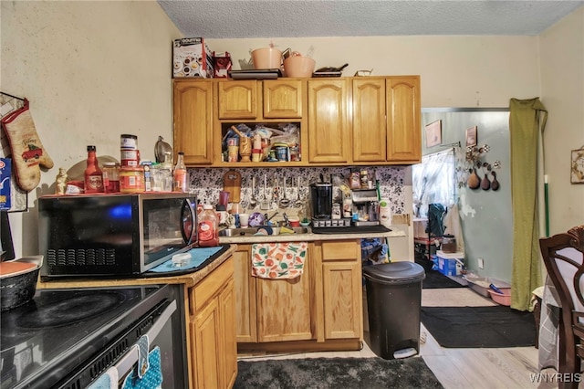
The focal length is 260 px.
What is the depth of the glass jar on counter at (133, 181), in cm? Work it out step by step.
Edges: (132, 166), (132, 193)
True span ≈ 12.1 cm
Span in pixels = 193 − 166 = 27 px
Distance = focal length × true span ÷ span in pixels = 260 × 12.1 ÷ 27 = 116.5 cm
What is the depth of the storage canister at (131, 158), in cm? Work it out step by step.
Edges: (120, 157), (139, 157)
True span ≈ 8.9 cm
Span in pixels = 139 − 120 = 19 px
Distance = focal length × true span ÷ span in pixels = 260 × 8.9 ÷ 19 = 121.8 cm
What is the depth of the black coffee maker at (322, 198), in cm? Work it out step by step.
Edges: (320, 182), (320, 218)
True span ≈ 32.4 cm
Span in pixels = 218 − 182 = 36 px
Distance = focal length × true span ÷ span in pixels = 260 × 32.4 ÷ 36 = 234.0 cm
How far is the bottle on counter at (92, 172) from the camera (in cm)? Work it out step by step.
Edges: (94, 145), (94, 193)
True span ≈ 22.3 cm
Span in pixels = 193 − 145 = 48 px
Distance = focal length × true span ÷ span in pixels = 260 × 22.3 ÷ 48 = 120.8 cm
